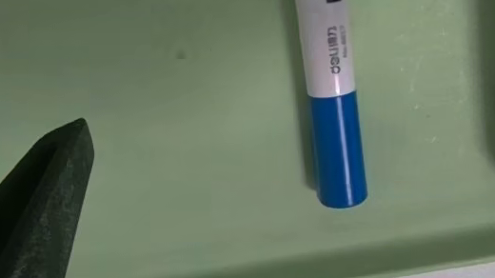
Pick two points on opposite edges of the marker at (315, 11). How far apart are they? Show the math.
Real size ~ 1.4 cm
Edge pixels: (297, 13), (347, 8)
Size in pixels = sqrt((347 - 297)**2 + (13 - 8)**2) = 50 px
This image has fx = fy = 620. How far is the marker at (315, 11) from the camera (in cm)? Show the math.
Distance from the camera = focal length * real size / size in pixels = 620 * 1.4 / 50 = 17.4 cm
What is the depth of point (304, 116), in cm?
20.6
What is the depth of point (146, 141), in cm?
20.6
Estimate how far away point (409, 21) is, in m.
0.20
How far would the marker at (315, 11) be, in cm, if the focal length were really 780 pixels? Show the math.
Distance from the camera = focal length * real size / size in pixels = 780 * 1.4 / 50 = 21.8 cm
